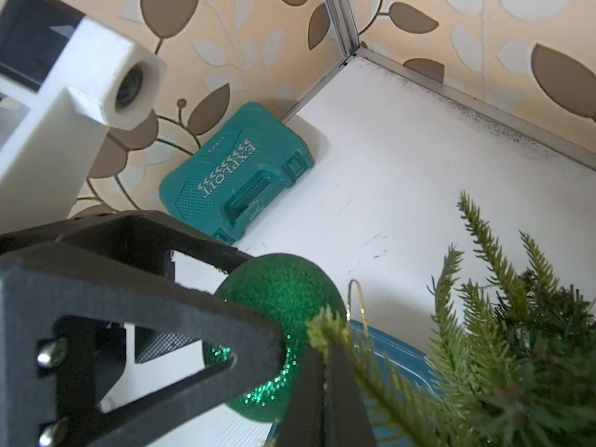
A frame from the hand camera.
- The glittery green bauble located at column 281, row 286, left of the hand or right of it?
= left
